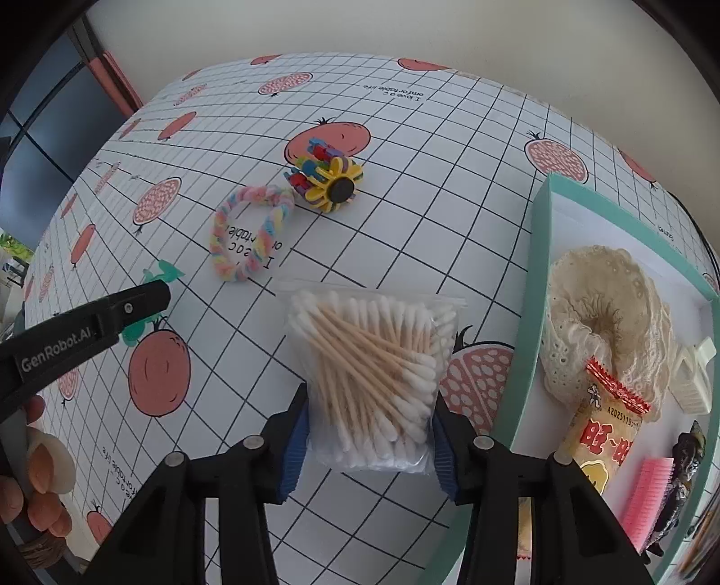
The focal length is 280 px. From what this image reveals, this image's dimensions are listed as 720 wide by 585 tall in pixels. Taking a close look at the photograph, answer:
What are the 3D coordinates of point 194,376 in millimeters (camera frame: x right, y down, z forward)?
(-101, 40, 145)

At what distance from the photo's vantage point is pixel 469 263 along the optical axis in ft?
0.487

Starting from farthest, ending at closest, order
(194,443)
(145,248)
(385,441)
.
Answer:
(145,248) → (194,443) → (385,441)

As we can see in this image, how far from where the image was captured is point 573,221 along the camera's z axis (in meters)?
0.144

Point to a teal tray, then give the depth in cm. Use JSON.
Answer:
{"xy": [537, 289], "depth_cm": 11.7}

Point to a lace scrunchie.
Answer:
(606, 316)

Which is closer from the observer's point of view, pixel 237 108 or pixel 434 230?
pixel 434 230

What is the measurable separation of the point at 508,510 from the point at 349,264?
138 millimetres

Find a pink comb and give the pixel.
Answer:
(647, 494)

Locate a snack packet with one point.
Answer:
(606,427)

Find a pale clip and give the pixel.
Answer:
(694, 378)

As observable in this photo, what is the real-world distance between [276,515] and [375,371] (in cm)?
10.7

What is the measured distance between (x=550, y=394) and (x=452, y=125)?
0.219 meters

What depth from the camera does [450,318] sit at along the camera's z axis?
113mm

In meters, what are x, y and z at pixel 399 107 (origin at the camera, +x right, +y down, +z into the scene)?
(0.038, -0.190, 0.201)

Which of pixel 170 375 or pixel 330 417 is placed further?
pixel 170 375

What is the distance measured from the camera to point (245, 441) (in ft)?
0.249

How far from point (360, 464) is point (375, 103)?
0.926ft

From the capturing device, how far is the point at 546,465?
0.062 meters

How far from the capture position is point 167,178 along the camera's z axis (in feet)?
0.736

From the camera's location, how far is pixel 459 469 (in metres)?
0.068

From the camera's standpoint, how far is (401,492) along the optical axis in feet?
0.380
